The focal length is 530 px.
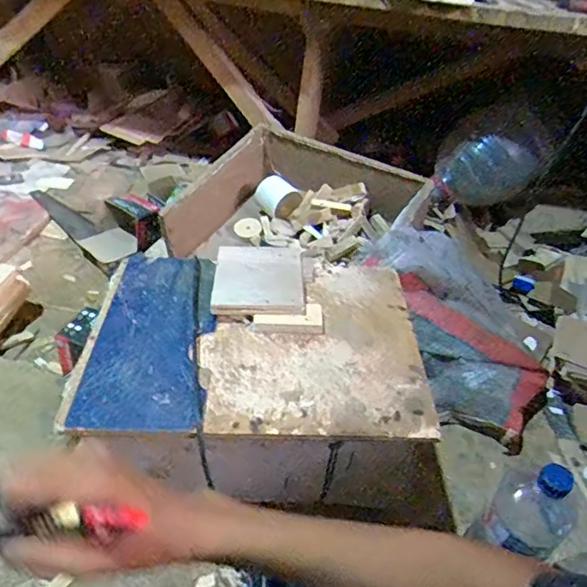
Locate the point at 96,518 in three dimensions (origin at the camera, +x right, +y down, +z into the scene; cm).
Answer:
(-12.0, 13.7, 32.4)

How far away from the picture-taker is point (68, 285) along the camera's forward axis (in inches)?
46.68

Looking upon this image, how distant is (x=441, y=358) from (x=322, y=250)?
354mm

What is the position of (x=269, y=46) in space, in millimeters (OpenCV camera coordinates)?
(-59, -613, 1313)

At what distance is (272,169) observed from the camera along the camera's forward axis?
1.36m

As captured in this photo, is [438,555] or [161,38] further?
[161,38]

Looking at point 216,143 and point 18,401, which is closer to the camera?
point 18,401

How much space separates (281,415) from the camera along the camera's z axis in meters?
0.63

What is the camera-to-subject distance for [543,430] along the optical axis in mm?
954

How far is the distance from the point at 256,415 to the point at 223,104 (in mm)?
1257

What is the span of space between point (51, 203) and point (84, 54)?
604 mm

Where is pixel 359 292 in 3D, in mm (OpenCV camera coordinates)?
(103, -2, 823)

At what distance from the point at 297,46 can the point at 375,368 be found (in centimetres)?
88.9

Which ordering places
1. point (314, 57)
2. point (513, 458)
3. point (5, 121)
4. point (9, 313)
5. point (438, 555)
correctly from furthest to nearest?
point (5, 121)
point (314, 57)
point (9, 313)
point (513, 458)
point (438, 555)

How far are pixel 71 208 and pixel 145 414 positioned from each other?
3.036 feet

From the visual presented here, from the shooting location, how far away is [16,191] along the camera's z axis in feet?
4.57

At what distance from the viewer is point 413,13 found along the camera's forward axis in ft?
3.36

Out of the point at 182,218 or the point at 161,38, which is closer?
the point at 182,218

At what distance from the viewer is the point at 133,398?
636 millimetres

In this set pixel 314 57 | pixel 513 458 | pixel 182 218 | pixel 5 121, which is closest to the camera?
pixel 513 458

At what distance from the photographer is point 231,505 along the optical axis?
0.40 meters

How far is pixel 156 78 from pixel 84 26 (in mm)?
259

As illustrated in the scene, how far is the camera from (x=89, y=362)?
2.210 ft
